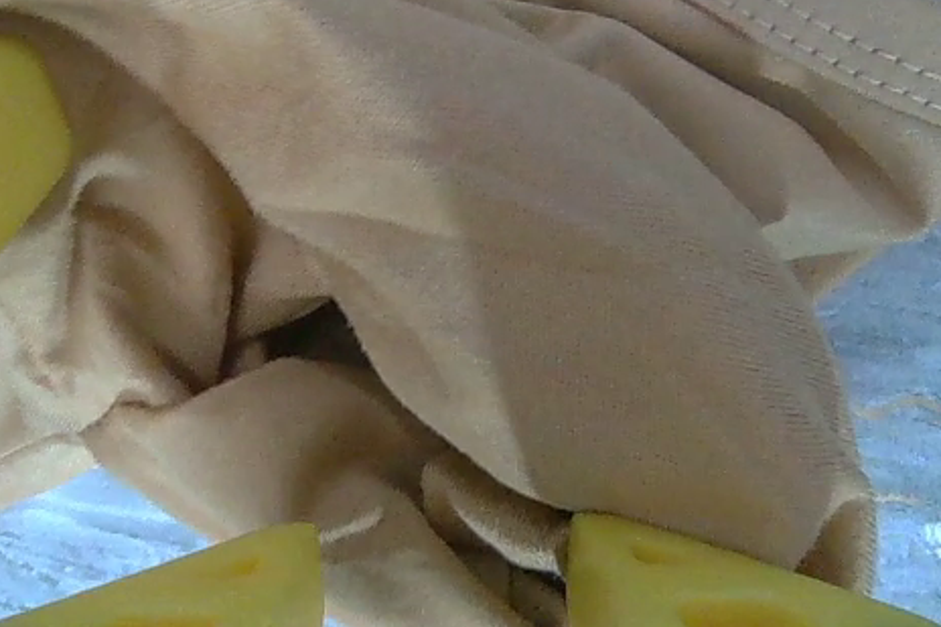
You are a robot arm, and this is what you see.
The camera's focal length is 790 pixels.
Tell me the end-effector-frame translation to the fabric at pixel (x=495, y=96). No need to be exact.
Approximately 1cm to the right, 5cm up and 1cm forward.
